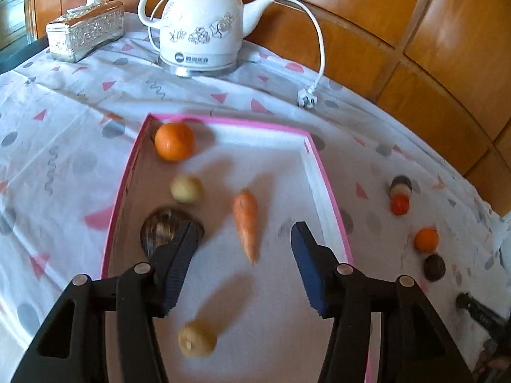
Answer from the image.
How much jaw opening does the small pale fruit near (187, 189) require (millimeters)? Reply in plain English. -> roughly 29 mm
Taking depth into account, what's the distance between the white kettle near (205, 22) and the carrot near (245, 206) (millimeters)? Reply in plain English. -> It comes to 269 mm.
